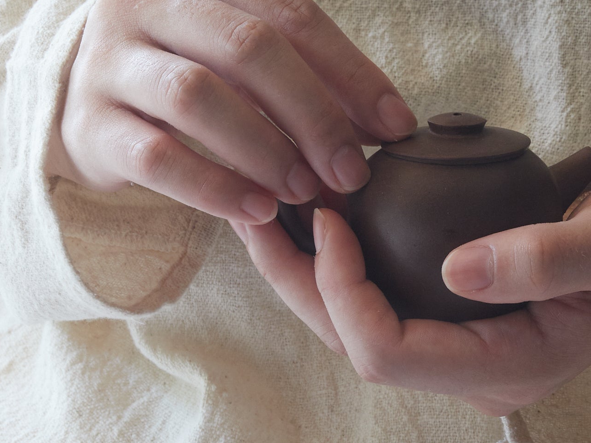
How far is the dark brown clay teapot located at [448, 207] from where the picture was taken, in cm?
42.3 cm
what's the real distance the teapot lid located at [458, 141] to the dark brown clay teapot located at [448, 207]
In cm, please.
2.8 cm
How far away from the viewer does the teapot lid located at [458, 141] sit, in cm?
44.0 cm
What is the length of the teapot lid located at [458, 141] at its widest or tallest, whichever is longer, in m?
0.051 m
